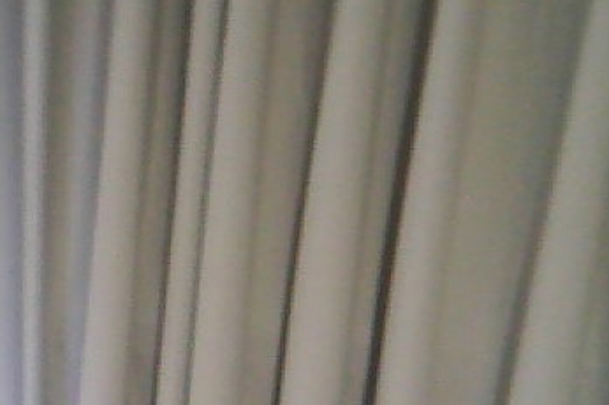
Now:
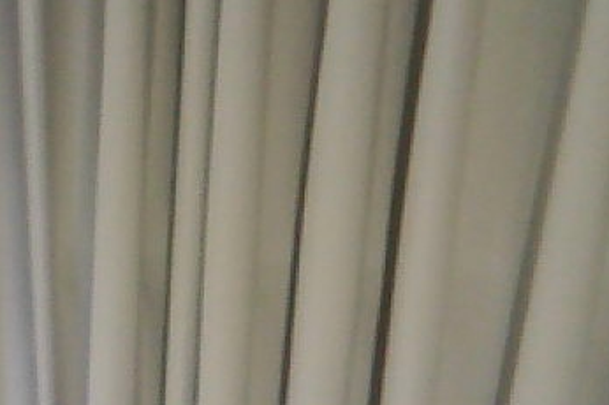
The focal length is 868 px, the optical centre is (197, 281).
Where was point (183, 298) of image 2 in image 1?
[173, 369]
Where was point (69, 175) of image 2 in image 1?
[65, 244]
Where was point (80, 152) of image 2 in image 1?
[76, 222]
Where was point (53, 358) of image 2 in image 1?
out of view
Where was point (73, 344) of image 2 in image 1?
out of view
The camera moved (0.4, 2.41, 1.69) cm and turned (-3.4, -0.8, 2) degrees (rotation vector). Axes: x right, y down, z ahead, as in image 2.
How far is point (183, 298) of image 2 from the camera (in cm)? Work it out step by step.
Same point in image 1: (173, 369)
Lens distortion: small
Without the rotation = (173, 369) rotated by (3.4, 0.8, -2) degrees = (187, 318)
Parallax in y = 318 - 298 = 20 px
Pixels from centre = 318 - 281 = 37 px
Depth = (focal length · move down - pixels from centre · move ahead) / parallax = (868 · 2.41 - 37 · 1.69) / 20 = (2091.88 - 62.53) / 20 = 2029.35 / 20 = 101.5 cm
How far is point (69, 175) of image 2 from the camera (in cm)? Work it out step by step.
Same point in image 1: (65, 244)
Lens distortion: small
Without the rotation = (65, 244) rotated by (3.4, 0.8, -2) degrees = (75, 197)
Parallax in y = 197 - 175 = 22 px
Pixels from centre = 197 - 281 = -84 px
Depth = (focal length · move down - pixels from centre · move ahead) / parallax = (868 · 2.41 - (-84) · 1.69) / 22 = (2091.88 - (-141.96)) / 22 = 2233.84 / 22 = 101.5 cm
